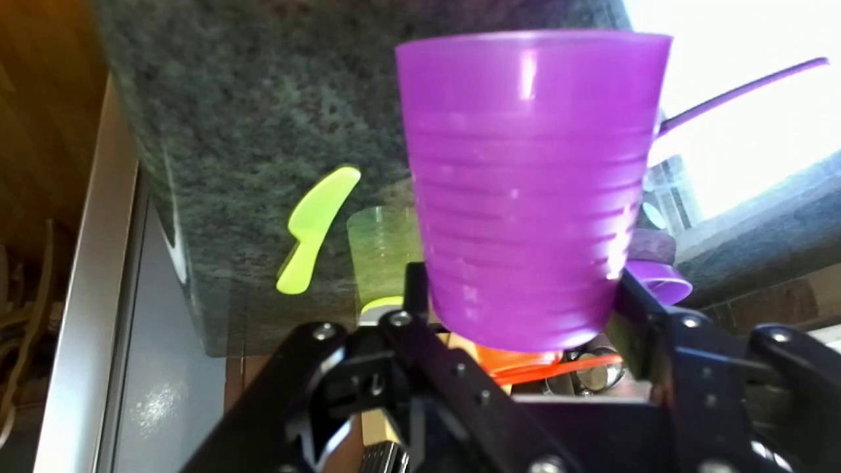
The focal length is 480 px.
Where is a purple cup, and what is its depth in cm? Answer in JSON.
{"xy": [532, 164], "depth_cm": 11.0}
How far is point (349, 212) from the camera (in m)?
0.27
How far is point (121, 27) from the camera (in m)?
0.15
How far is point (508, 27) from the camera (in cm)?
16.5
